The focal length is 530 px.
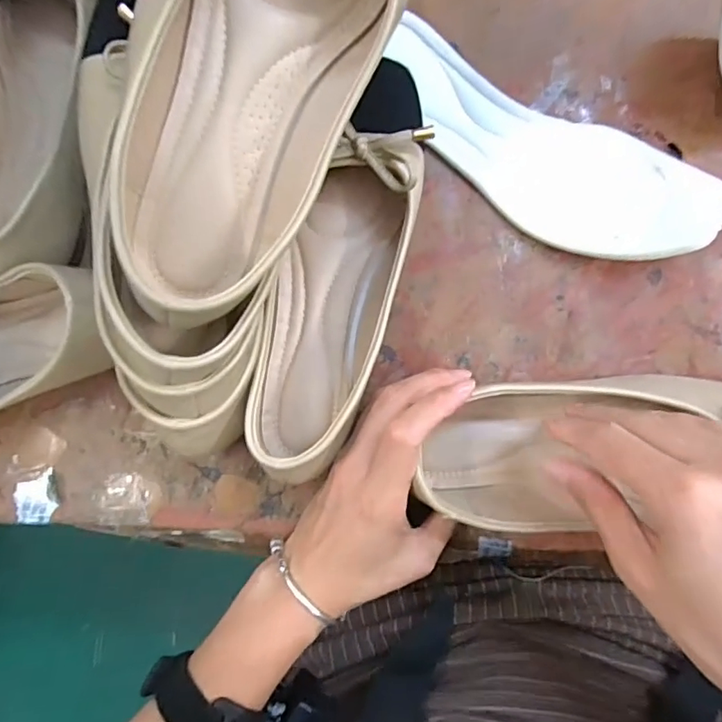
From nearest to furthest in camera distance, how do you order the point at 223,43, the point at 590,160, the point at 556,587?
1. the point at 223,43
2. the point at 590,160
3. the point at 556,587

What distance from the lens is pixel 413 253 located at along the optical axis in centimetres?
33.1

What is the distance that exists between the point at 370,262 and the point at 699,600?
0.229m

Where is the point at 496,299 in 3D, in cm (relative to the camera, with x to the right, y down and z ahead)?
(8.4, -3.8, 32.7)

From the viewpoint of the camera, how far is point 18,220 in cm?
29.3

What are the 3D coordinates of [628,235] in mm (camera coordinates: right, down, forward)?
(152, -71, 299)

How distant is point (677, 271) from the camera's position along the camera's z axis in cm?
31.5

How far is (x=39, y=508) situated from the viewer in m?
0.342

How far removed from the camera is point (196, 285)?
258mm

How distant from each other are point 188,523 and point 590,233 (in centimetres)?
30.6

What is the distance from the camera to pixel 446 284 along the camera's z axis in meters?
0.330

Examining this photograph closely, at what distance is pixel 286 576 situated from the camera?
0.961 ft

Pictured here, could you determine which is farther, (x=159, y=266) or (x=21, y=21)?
(x=21, y=21)

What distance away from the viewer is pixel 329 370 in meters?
0.320

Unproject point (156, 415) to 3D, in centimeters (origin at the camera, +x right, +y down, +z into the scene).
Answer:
(-10.5, 2.8, 27.1)

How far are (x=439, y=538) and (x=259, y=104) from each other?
0.790ft

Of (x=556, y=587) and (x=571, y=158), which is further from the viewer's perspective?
(x=556, y=587)

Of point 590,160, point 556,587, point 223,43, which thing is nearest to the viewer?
point 223,43

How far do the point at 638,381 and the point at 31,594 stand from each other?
4.221 feet

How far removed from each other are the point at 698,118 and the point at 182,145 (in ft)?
0.985

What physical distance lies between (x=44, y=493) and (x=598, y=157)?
0.405 meters

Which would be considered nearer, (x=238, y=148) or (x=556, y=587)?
(x=238, y=148)

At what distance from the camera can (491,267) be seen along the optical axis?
0.327m
